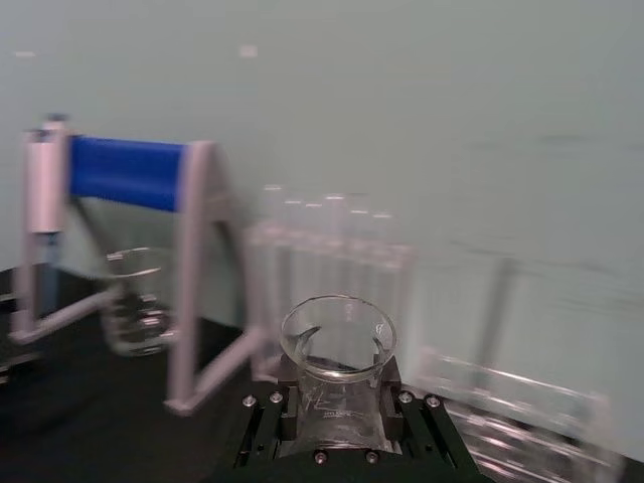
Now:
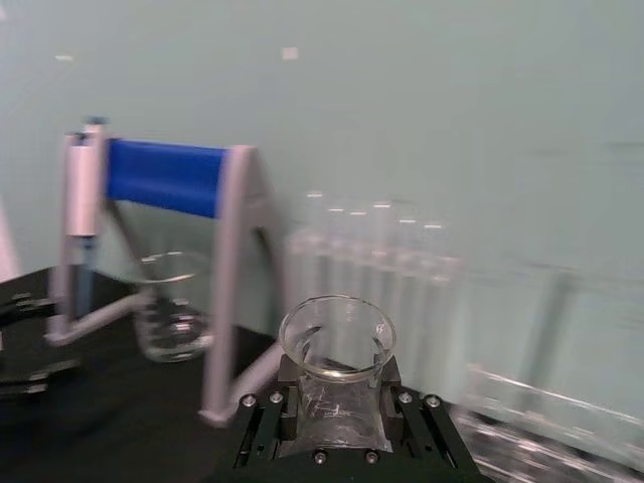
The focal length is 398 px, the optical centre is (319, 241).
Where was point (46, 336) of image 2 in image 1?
[12, 335]
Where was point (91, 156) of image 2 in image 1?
[52, 152]
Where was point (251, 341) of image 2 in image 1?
[217, 333]
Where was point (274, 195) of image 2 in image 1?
[237, 190]
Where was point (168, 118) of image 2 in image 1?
[132, 115]
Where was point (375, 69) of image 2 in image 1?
[329, 68]
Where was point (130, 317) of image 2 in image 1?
[97, 314]
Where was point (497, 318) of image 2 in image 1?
[448, 303]
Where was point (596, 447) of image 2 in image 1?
[536, 418]
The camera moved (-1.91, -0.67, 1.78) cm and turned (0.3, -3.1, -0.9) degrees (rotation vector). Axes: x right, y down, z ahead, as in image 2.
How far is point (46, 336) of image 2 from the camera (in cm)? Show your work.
Same point in image 1: (12, 335)
Lens distortion: small
Without the rotation = (12, 335) rotated by (-0.3, 3.1, 0.9) degrees = (43, 329)
Disparity in y = 329 - 336 = -7 px, too small to triangulate
Depth ≈ 54.0 cm
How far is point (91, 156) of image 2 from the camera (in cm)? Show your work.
Same point in image 1: (52, 152)
Lens distortion: small
Without the rotation = (52, 152) rotated by (-0.3, 3.1, 0.9) degrees = (84, 153)
Disparity in x = 84 - 91 = -7 px, too small to triangulate
Depth ≈ 44.7 cm
